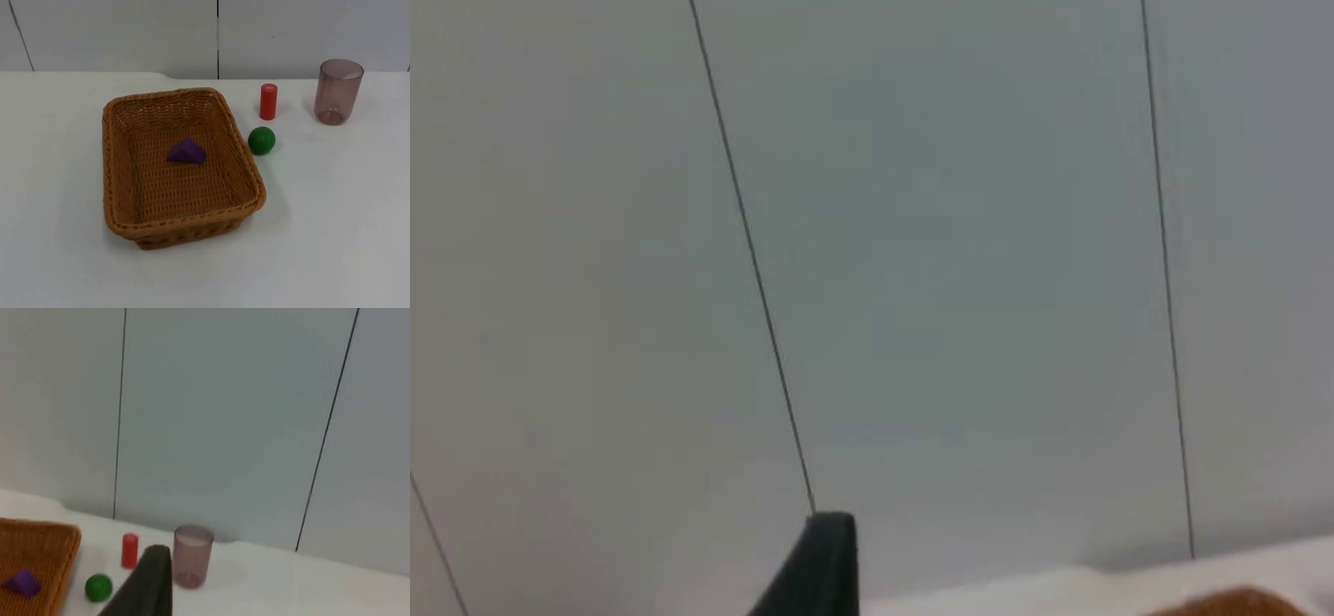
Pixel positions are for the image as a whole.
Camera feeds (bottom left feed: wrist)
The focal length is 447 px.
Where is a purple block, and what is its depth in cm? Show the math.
Pixel: (23, 582)
Edges: (13, 575), (34, 595)
Size in pixels = √((34 - 13)² + (595 - 575)²) = 29 px
Actual size ≈ 4.8 cm
Distance = focal length × actual size / size in pixels = 447 × 4.8 / 29 = 74.0 cm
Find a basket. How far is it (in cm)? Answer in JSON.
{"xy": [1, 533], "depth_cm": 79.5}
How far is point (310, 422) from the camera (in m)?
0.830
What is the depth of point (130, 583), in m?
0.093
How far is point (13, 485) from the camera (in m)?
1.035
